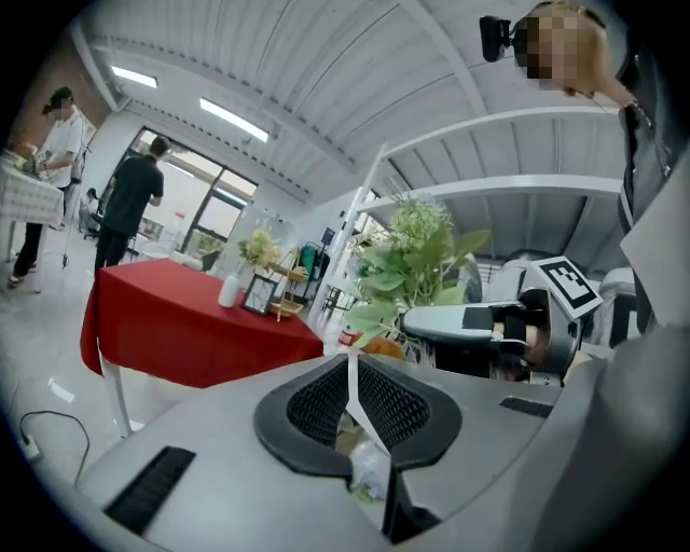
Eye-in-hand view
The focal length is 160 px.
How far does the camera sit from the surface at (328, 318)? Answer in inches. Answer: 151.0 in.
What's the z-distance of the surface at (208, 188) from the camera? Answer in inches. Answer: 105.4 in.
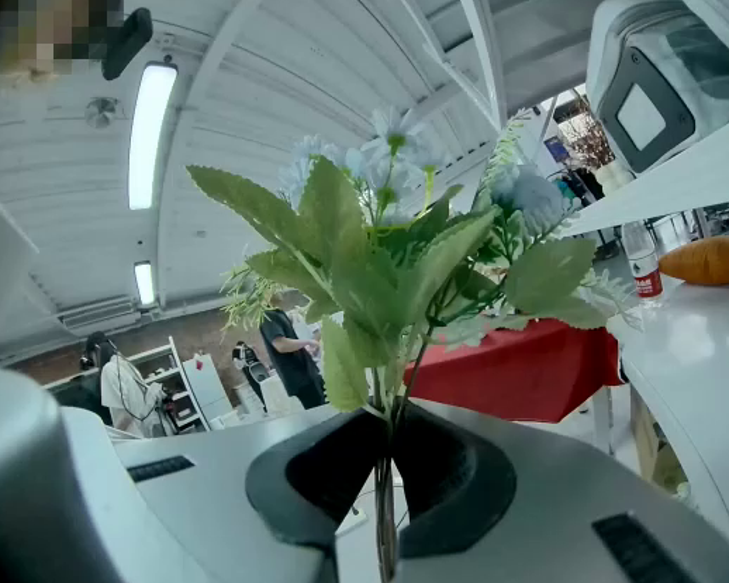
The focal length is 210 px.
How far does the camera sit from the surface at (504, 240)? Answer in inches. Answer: 3.5 in.
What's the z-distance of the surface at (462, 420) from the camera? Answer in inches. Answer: 2.9 in.
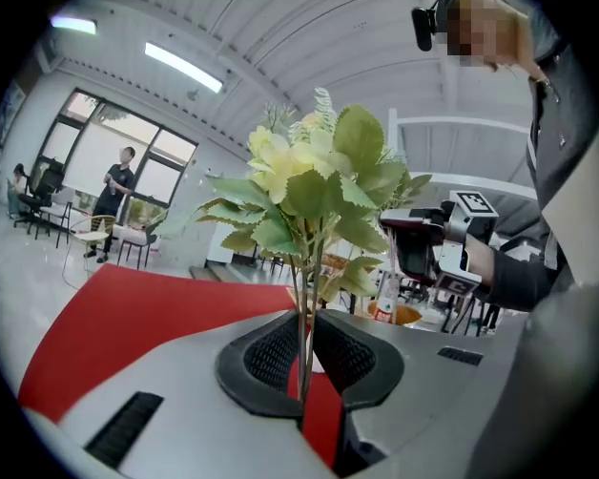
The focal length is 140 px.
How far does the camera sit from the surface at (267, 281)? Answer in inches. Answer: 108.9 in.
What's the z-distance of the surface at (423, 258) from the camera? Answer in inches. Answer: 7.4 in.
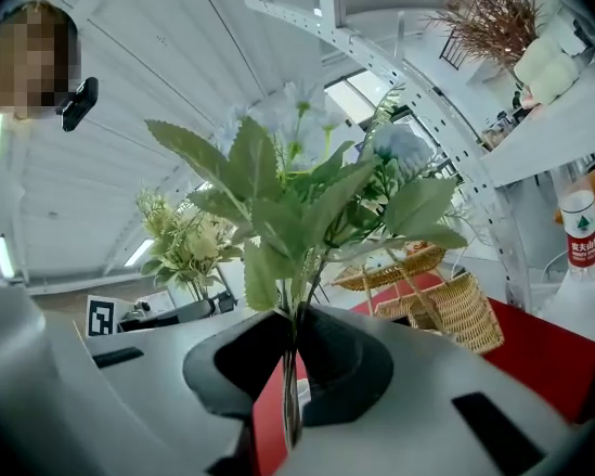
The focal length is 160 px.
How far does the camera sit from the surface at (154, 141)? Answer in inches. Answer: 53.7 in.
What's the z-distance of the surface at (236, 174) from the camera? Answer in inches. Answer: 3.4 in.
